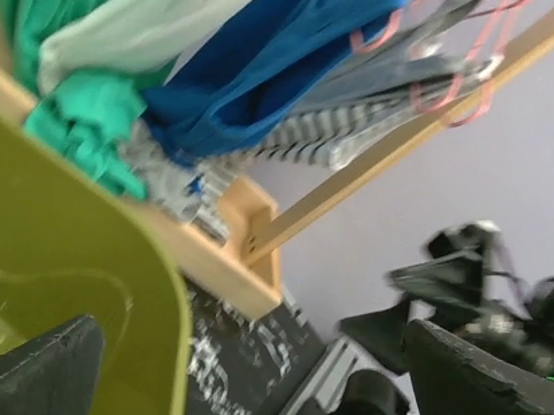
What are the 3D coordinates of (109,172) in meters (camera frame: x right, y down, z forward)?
(-0.179, -0.037, 0.558)

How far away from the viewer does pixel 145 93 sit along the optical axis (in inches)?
23.94

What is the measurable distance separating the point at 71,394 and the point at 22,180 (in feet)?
0.805

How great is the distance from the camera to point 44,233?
1.147ft

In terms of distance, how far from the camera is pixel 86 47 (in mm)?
568

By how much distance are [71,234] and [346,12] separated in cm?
30.5

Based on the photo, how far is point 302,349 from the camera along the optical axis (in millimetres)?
774

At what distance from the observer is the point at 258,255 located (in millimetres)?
768

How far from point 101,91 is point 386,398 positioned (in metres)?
0.449

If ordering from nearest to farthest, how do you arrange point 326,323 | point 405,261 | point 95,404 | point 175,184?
1. point 95,404
2. point 175,184
3. point 405,261
4. point 326,323

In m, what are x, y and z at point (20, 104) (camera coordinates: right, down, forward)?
(-0.257, -0.103, 0.525)

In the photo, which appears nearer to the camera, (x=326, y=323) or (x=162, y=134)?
(x=162, y=134)

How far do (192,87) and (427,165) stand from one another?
39.6 centimetres

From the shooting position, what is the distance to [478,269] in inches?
17.74

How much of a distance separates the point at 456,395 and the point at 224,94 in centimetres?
43.8

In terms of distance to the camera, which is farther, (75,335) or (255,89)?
(255,89)

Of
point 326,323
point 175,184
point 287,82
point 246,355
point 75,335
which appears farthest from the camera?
point 326,323

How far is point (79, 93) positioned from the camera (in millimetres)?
541

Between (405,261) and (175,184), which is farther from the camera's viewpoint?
(405,261)

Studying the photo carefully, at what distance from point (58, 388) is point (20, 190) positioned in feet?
0.836

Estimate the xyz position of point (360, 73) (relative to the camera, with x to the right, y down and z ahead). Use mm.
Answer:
(90, -144, 584)

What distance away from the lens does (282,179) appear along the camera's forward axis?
899 millimetres

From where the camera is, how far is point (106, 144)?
0.555 metres
